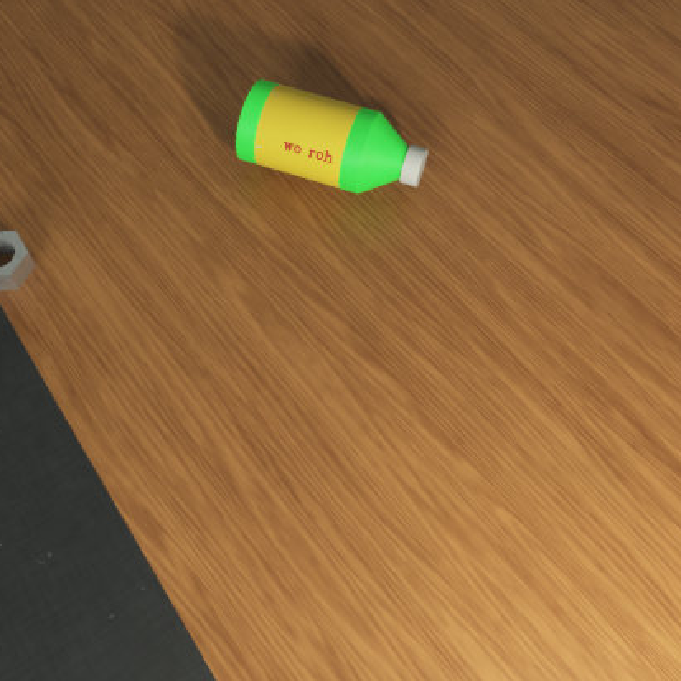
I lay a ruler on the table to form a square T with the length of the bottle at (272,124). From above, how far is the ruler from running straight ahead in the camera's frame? 19 degrees
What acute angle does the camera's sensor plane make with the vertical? 64 degrees
